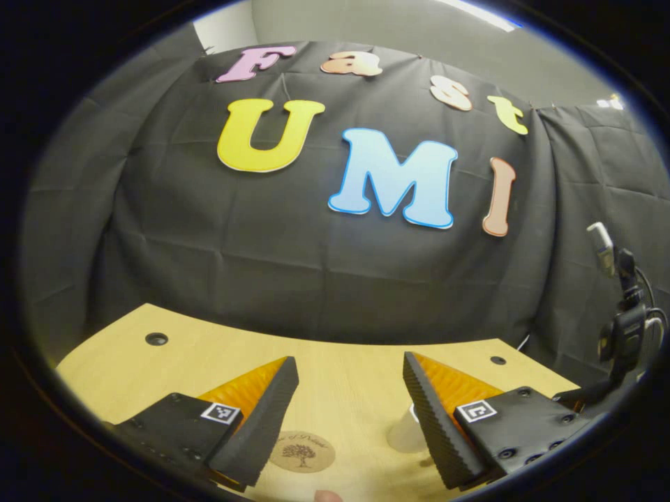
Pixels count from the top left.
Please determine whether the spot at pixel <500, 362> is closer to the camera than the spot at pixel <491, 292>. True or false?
true
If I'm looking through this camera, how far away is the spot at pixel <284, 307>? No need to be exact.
28 inches
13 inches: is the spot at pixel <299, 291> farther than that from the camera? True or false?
true
